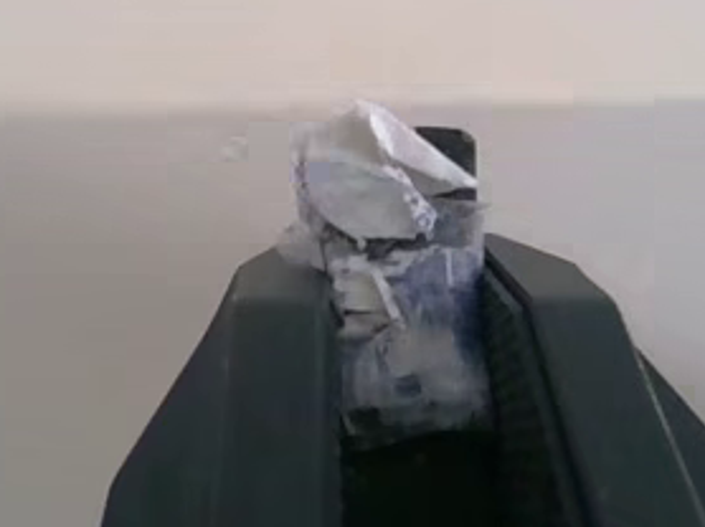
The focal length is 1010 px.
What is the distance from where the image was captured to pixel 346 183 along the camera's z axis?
8.6 centimetres

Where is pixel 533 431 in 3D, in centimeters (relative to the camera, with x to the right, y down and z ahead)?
(1.2, 1.1, 6.9)

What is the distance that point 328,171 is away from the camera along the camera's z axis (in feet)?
0.285

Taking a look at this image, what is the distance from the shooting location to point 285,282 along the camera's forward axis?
0.266 feet

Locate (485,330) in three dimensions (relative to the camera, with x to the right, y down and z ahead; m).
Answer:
(0.011, 0.005, 0.082)

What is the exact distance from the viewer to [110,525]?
65 mm

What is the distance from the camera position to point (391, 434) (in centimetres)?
7.8

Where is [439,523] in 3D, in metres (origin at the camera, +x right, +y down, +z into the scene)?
(0.007, 0.020, 0.078)

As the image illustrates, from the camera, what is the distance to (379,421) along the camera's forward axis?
3.07 inches

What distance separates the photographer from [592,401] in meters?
0.069

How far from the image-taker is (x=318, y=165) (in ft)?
0.286

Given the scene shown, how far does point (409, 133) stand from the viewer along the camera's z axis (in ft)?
0.292
